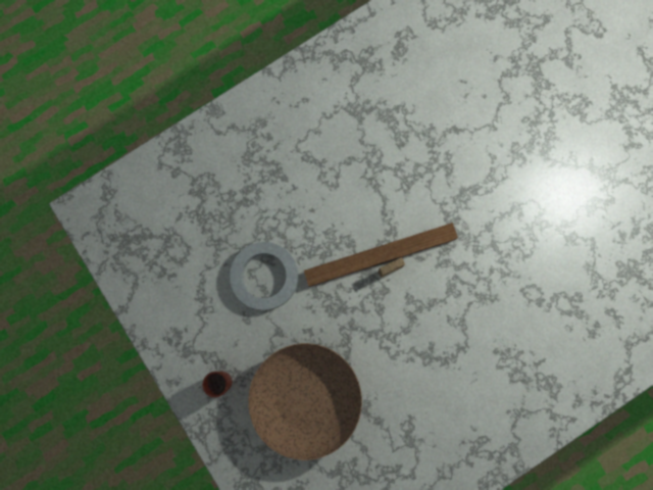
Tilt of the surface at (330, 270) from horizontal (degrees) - 0°
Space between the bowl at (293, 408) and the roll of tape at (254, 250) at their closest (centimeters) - 7.0 centimetres
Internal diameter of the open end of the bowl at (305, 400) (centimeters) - 17.7 centimetres
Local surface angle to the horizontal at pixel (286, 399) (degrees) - 0°
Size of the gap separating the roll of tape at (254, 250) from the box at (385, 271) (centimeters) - 13.5 centimetres
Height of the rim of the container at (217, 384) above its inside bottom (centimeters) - 5.3 centimetres
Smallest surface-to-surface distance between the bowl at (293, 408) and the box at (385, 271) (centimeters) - 14.5 centimetres
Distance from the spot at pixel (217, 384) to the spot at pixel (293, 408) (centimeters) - 13.3 centimetres
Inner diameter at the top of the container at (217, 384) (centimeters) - 3.5 centimetres
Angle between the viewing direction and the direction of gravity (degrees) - 8°
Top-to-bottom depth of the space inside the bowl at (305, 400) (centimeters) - 4.8 centimetres
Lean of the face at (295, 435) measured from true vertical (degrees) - 61°
